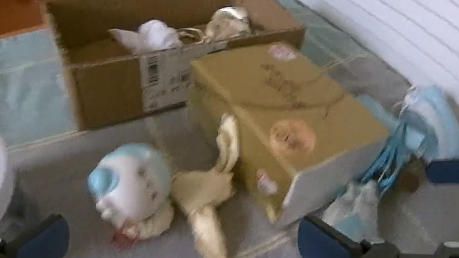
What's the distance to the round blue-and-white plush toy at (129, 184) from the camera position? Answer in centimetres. 19.8
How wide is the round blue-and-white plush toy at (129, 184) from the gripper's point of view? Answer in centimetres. 4.7
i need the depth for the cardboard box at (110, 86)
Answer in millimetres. 275
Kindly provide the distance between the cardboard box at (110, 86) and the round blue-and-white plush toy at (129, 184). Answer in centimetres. 10.4
